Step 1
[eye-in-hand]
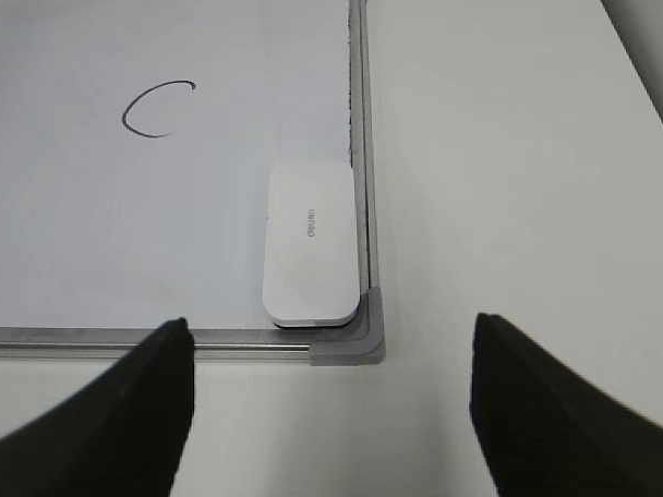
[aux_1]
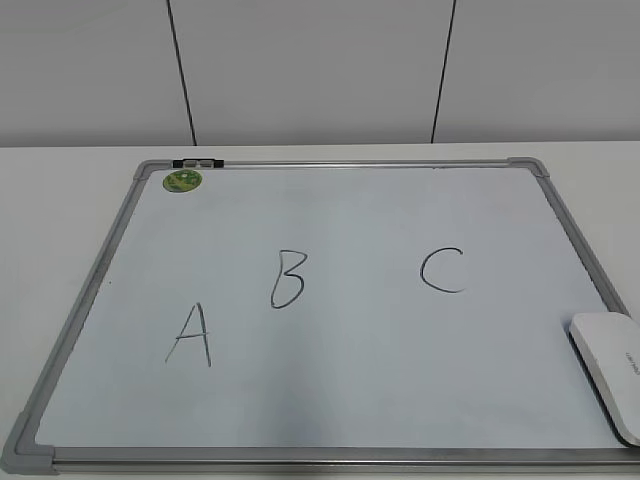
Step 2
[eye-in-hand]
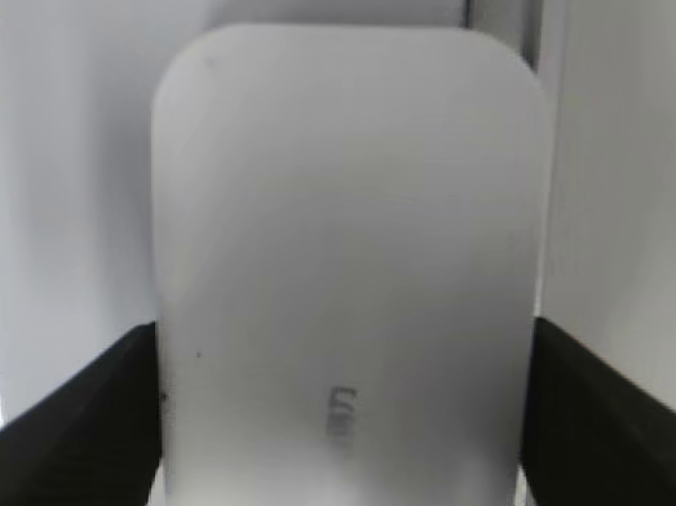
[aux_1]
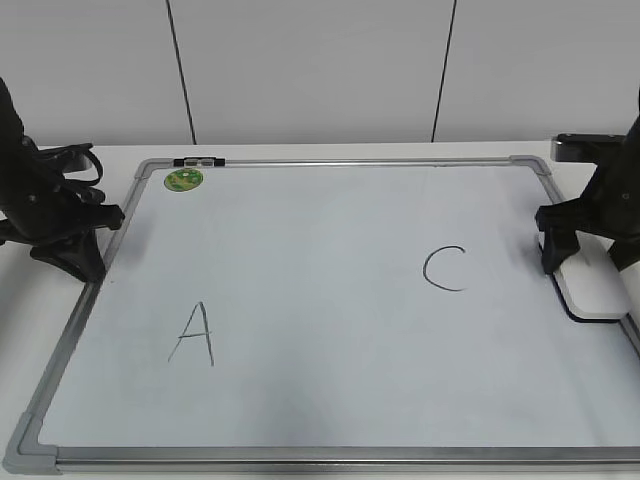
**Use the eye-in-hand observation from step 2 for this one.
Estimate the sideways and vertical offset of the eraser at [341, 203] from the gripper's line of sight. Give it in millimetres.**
Right: 1 millimetre, then up: 36 millimetres

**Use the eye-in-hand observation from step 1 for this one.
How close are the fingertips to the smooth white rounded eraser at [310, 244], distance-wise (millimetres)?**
226 millimetres

